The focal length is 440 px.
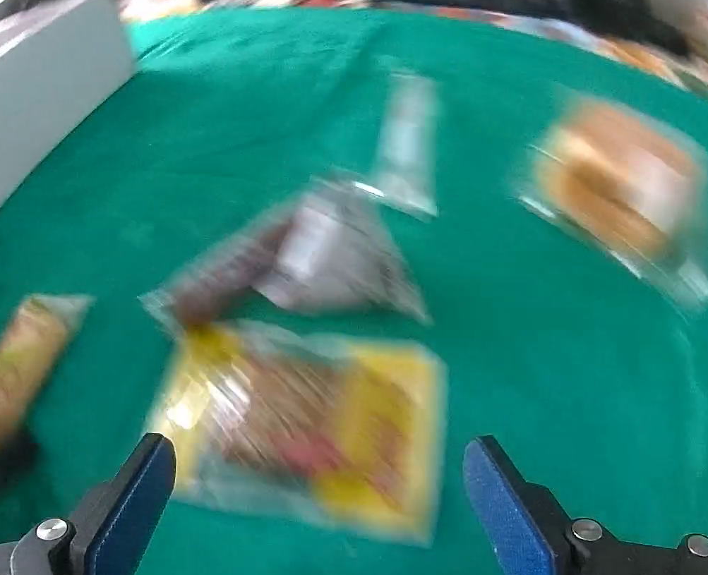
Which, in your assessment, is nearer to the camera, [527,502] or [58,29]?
[527,502]

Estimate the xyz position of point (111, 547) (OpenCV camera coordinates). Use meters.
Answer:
(-0.045, 0.049, 0.062)

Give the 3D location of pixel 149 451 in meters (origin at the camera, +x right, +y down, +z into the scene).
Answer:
(-0.050, 0.040, 0.094)

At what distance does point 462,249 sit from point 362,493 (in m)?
0.123

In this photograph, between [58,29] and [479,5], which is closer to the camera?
[58,29]

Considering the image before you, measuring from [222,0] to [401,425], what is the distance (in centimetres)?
93.1

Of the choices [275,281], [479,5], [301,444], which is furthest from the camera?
[479,5]

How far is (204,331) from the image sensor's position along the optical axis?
178mm

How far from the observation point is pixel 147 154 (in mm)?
267

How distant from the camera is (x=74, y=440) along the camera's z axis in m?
0.147

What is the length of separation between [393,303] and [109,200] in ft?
0.628

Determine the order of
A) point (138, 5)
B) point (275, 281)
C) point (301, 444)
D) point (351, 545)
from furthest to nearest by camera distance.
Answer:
point (138, 5), point (275, 281), point (301, 444), point (351, 545)

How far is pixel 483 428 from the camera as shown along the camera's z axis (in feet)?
0.504

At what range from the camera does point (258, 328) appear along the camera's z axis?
0.590 feet

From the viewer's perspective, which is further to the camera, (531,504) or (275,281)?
(275,281)

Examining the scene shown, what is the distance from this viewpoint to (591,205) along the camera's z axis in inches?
7.32

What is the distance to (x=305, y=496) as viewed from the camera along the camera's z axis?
138 mm

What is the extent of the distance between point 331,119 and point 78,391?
22.6 centimetres

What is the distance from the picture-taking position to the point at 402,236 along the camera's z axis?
0.212 metres

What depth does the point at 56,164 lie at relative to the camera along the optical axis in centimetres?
27.4

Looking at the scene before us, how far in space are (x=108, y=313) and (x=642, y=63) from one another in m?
0.885

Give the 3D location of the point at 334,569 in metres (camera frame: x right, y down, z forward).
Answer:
(-0.005, 0.093, 0.123)

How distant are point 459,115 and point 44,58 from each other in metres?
0.321
